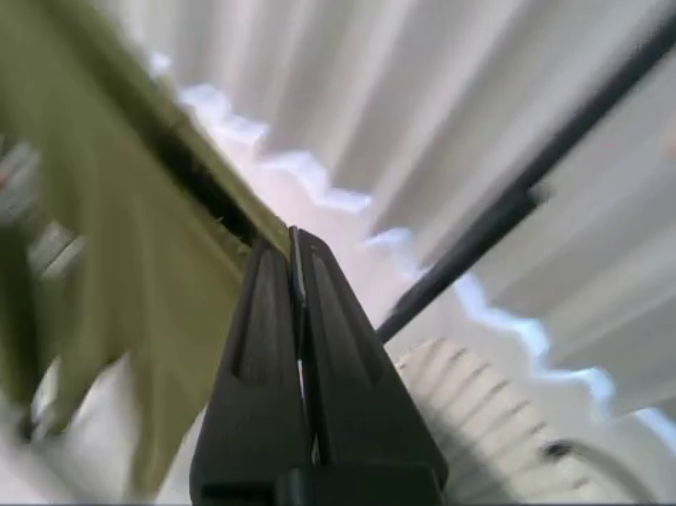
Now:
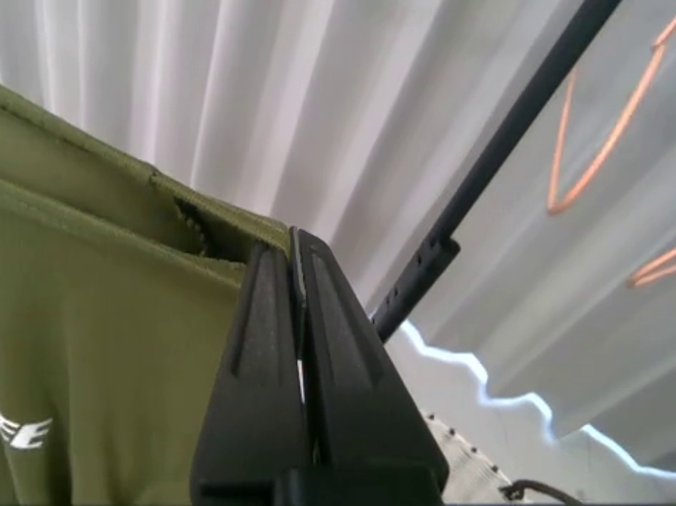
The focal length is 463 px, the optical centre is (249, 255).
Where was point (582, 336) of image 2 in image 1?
[664, 317]
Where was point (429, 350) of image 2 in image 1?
[485, 312]
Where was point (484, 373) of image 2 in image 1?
[544, 343]
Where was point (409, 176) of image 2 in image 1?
[499, 125]
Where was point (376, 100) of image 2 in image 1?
[477, 36]
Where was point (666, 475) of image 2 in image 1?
out of view
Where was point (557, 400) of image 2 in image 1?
[619, 380]
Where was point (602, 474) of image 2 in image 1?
[655, 460]
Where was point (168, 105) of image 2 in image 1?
[253, 28]
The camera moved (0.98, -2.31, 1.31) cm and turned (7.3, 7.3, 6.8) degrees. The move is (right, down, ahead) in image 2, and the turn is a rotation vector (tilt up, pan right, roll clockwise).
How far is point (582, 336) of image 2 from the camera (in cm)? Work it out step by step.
Same point in image 1: (664, 317)
Lens distortion: too large to triangulate
Depth by eye ≈ 107.8 cm
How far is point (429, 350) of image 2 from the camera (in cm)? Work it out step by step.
Same point in image 1: (485, 312)
Lens distortion: small
Corrected for the turn = (485, 312) rotated by (-7.3, -7.3, -6.8) degrees = (427, 344)
Disparity in y = 344 − 350 = -6 px, too small to triangulate
Depth by eye ≈ 134.2 cm
